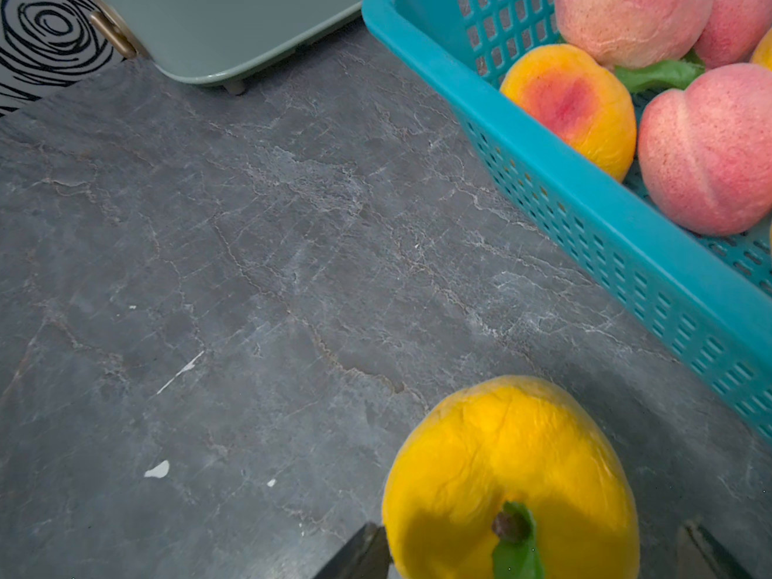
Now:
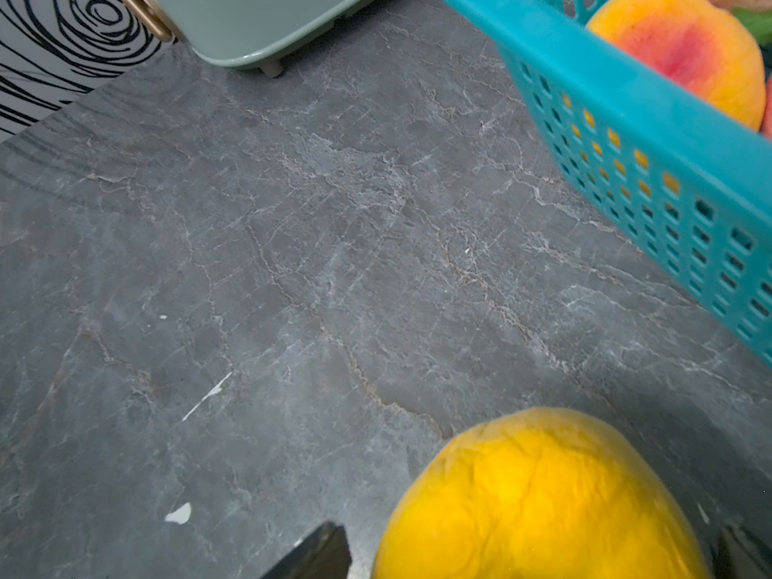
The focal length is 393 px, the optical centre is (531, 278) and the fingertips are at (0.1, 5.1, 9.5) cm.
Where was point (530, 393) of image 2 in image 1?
[467, 354]
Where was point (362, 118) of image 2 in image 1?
[322, 134]
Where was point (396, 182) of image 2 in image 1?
[354, 189]
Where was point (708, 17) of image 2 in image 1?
[591, 73]
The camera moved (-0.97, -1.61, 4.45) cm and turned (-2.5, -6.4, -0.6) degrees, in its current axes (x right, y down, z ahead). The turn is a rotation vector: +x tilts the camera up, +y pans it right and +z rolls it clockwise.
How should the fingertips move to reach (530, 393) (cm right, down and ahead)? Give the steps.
Match in image 1: (467, 354)
Lens distortion: small
Without the rotation = (467, 354) rotated by (2.5, 6.4, 0.6) degrees = (511, 335)
Disparity in y = 335 - 393 = -58 px
Pixels from centre = 335 - 278 = 57 px
Depth = (focal length * move down - pixels from centre * move ahead) / disparity = (393 * (-1.61) - 57 * 4.45) / (-58) = (-632.73 - 253.65) / (-58) = -886.38 / (-58) = 15.3 cm
Right of the camera ≈ 0.0 cm
Down from the camera ≈ 4.2 cm
Offset = (right, down, depth) - fingertips = (0.0, 4.2, 15.3) - (0.1, 5.1, 9.5) = (-0.1, -0.9, 5.8) cm
Would the fingertips close on that exact spot? no
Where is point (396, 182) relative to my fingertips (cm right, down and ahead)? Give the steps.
Match in image 1: (354, 189)
Lens distortion: small
Without the rotation = (354, 189) rotated by (2.5, 6.4, 0.6) degrees = (404, 173)
Disparity in y = 173 - 182 = -9 px, too small to triangulate
Depth ≈ 22.0 cm
Right of the camera ≈ -7.6 cm
Down from the camera ≈ -5.0 cm
Offset = (right, down, depth) - fingertips = (-7.6, -5.0, 22.0) - (0.1, 5.1, 9.5) = (-7.7, -10.1, 12.5) cm
Would the fingertips close on that exact spot? no
